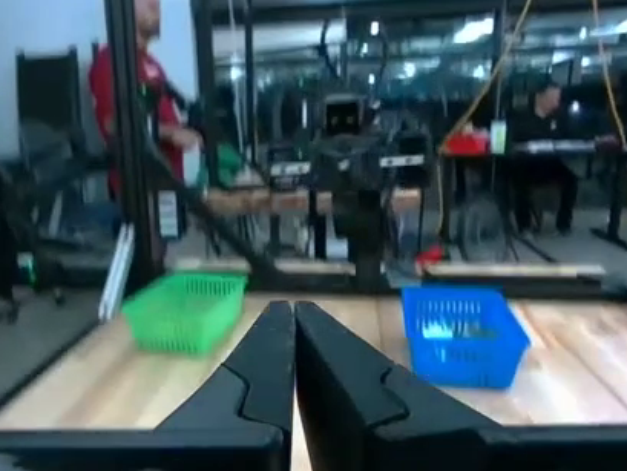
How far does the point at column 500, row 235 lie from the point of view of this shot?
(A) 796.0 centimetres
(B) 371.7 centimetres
B
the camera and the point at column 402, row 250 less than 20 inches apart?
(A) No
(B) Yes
A
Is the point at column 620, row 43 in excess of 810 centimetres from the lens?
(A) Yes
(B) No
B
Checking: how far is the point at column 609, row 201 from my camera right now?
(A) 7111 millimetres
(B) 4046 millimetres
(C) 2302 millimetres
B
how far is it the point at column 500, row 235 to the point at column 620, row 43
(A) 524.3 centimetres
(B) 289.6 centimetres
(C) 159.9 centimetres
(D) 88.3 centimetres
C
